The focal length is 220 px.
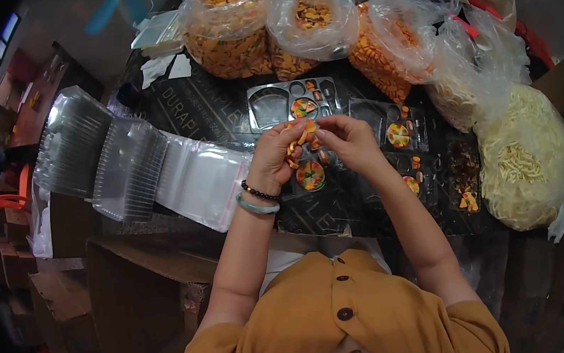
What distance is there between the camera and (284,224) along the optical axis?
1.358 feet

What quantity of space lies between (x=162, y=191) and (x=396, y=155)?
52.8cm

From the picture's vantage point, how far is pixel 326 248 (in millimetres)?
499

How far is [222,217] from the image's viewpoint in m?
0.414

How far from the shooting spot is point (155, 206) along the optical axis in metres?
0.433

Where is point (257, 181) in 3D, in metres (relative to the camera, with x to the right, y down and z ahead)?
(-0.036, 0.008, 0.314)

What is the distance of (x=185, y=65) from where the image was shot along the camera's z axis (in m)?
0.507

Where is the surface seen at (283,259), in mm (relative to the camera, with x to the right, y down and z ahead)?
(2, 192, 478)

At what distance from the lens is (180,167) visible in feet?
1.451

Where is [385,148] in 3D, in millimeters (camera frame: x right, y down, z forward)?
(222, -62, 427)

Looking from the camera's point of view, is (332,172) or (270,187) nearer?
(270,187)

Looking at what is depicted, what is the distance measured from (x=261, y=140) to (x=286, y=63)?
22.6 cm

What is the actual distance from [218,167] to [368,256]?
1.232ft

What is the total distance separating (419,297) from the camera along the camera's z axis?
0.645ft

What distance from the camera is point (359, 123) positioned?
0.289m

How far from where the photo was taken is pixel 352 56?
426 mm

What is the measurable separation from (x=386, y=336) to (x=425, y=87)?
1.803ft

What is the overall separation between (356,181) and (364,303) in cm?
24.9

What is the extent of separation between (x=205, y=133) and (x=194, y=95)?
119 millimetres

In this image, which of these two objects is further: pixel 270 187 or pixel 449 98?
pixel 449 98
